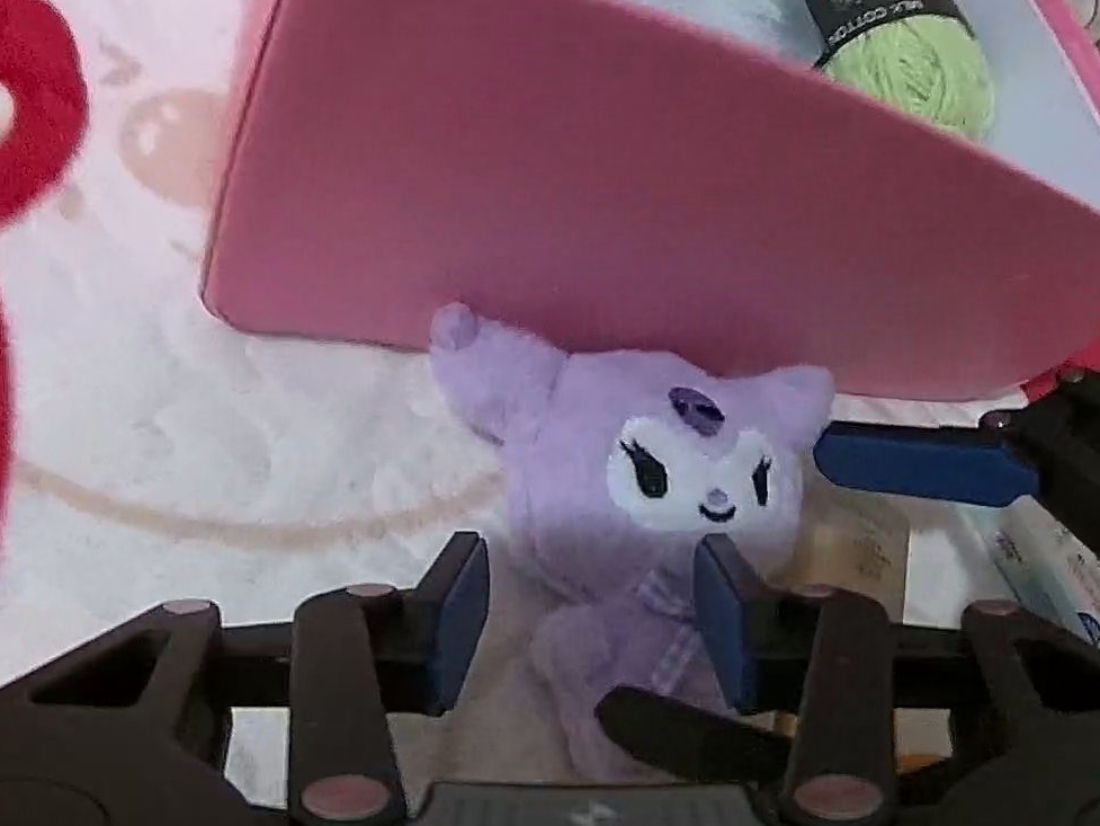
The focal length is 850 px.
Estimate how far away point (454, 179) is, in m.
0.137
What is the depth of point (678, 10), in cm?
26.9
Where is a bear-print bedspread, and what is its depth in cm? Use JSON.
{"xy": [175, 458], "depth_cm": 15.6}
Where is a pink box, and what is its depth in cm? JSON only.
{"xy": [450, 122], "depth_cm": 12.4}
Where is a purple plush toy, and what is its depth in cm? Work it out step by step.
Pixel: (632, 458)
Edge pixels: (566, 737), (634, 352)
Size in the image = √((634 - 566)² + (737 - 352)²) = 391 px
True size ≈ 8.7 cm
Distance = focal length · true size / size in the image = 850 · 8.7 / 391 = 18.9 cm
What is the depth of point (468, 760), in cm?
15.7
